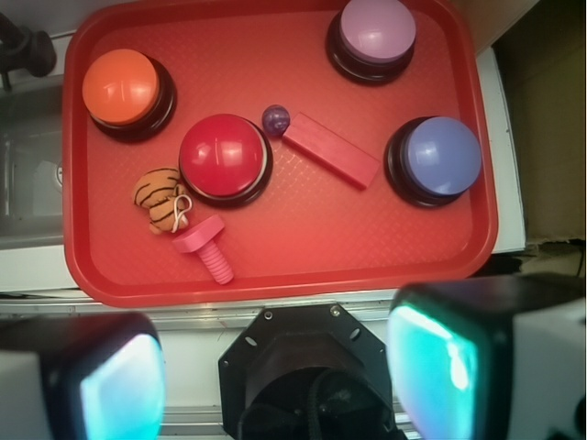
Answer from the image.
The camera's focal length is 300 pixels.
Teleop here, how wide is the red button at [223, 158] so I can set the jaws?
approx. 8.1 centimeters
To grasp the ball at [275, 118], what opening width is needed?
approx. 2.4 centimeters
What is the direct line distance between the ball at [275, 118] and the red button at [223, 158]?
approx. 5.9 centimeters
Measure the straight-line distance from the tiger at [161, 197] to the red tray at [284, 267].
approx. 12.6 centimeters
From this vantage point, how far off is the red block at [331, 150]?
approx. 27.6 centimeters
